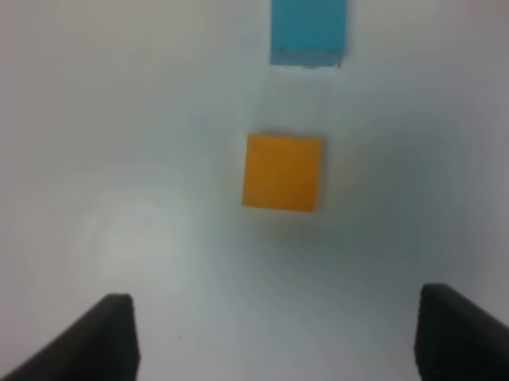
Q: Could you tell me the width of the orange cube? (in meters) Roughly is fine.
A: roughly 0.04 meters
